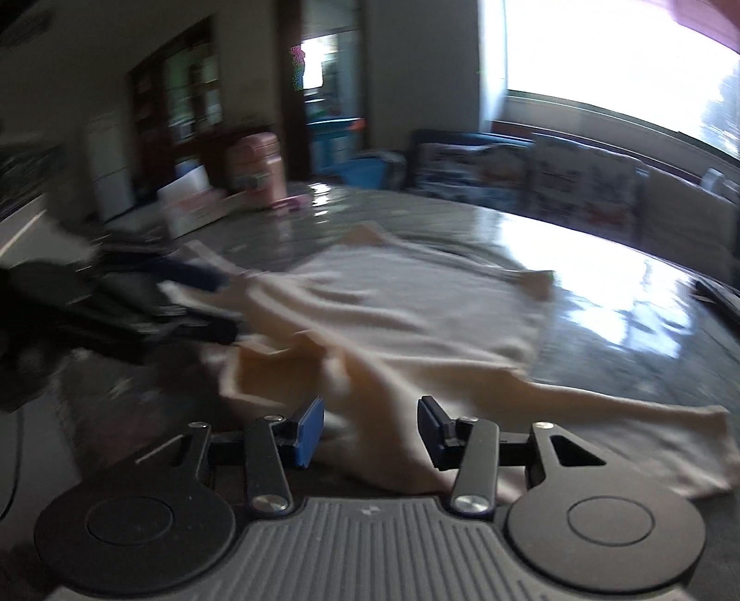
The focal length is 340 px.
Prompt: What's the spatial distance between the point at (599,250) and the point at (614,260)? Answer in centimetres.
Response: Around 3.7 centimetres

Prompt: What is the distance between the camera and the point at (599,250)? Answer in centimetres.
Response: Around 46.6 centimetres

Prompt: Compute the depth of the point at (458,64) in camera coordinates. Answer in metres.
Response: Around 1.584 metres

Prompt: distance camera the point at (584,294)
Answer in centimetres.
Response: Around 35.5 centimetres

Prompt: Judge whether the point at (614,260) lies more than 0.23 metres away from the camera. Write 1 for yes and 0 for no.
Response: 1

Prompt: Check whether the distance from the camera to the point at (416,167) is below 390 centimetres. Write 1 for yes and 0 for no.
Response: 1

